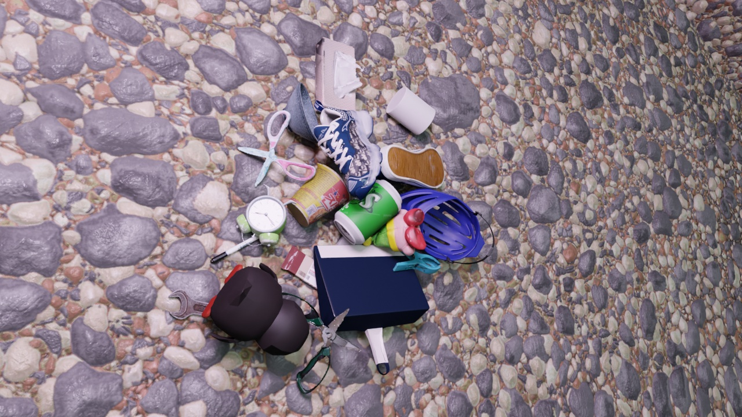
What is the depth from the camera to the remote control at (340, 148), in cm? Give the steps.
Edges: (323, 150), (366, 145)
Physical span across the view ≈ 10.1 cm
Span in the image = √((366 - 323)² + (150 - 145)²) = 43 px
Focal length ≈ 530 px
Depth = focal length · physical span / span in the image = 530 · 10.1 / 43 = 124.5 cm
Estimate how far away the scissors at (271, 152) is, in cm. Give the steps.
Edges: (274, 112), (306, 181)
Physical span across the view ≈ 15.7 cm
Span in the image = √((306 - 274)² + (181 - 112)²) = 76 px
Depth = focal length · physical span / span in the image = 530 · 15.7 / 76 = 109.5 cm
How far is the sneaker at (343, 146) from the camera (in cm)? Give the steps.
Edges: (320, 105), (372, 185)
Physical span across the view ≈ 20.2 cm
Span in the image = √((372 - 320)² + (185 - 105)²) = 95 px
Depth = focal length · physical span / span in the image = 530 · 20.2 / 95 = 112.7 cm
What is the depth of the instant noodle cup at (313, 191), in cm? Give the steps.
Edges: (293, 217), (340, 176)
Physical span across the view ≈ 13.3 cm
Span in the image = √((340 - 293)² + (217 - 176)²) = 62 px
Depth = focal length · physical span / span in the image = 530 · 13.3 / 62 = 113.7 cm
